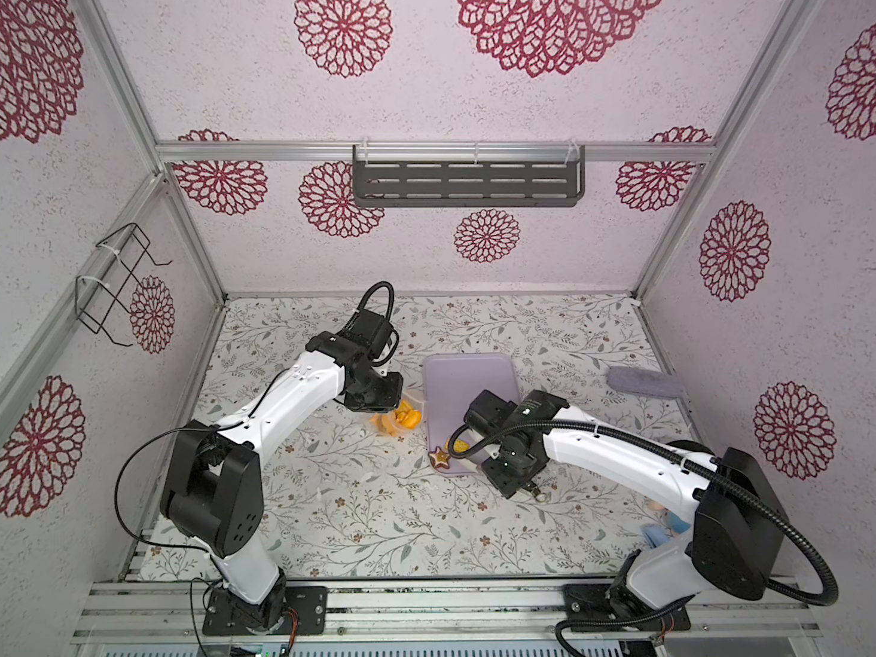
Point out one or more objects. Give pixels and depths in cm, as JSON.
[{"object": "grey fabric glasses case", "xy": [637, 381], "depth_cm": 102.0}]
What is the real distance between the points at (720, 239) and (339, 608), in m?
1.075
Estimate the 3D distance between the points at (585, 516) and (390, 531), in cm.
37.8
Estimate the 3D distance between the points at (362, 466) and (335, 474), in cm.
5.8
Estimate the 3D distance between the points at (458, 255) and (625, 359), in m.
0.497
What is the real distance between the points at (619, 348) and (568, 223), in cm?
34.2
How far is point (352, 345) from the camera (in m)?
0.635
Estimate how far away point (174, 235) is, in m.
1.069
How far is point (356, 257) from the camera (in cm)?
118.6
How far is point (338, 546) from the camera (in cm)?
82.6
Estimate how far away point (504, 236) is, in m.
1.153
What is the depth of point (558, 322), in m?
1.189
